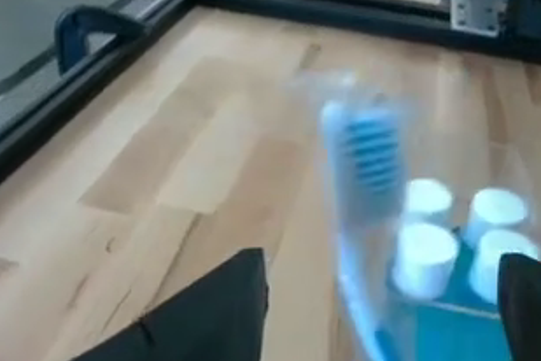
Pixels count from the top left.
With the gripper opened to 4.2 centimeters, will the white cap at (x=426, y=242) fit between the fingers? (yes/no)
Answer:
yes
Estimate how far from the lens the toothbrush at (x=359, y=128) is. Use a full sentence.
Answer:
The toothbrush at (x=359, y=128) lies at roughly 11.8 centimeters from the camera.
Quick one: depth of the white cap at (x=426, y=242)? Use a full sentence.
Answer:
The z-distance from the camera to the white cap at (x=426, y=242) is 21.4 centimeters.
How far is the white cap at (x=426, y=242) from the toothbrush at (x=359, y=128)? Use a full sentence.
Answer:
As the crow flies, the white cap at (x=426, y=242) to the toothbrush at (x=359, y=128) is 10.7 centimeters.
